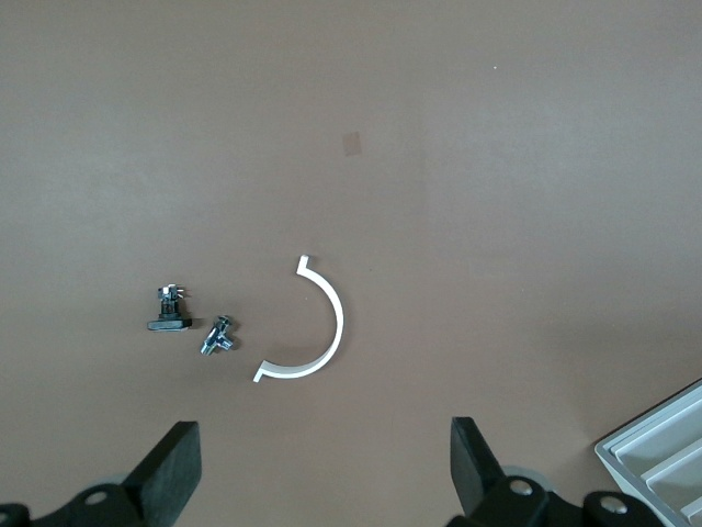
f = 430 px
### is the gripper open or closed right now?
wide open

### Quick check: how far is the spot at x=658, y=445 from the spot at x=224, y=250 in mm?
673

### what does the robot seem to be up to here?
probably picking up small parts

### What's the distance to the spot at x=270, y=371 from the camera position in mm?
609

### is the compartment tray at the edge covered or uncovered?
uncovered

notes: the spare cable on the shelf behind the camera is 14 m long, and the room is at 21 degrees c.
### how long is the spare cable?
the spare cable is 14 m long.

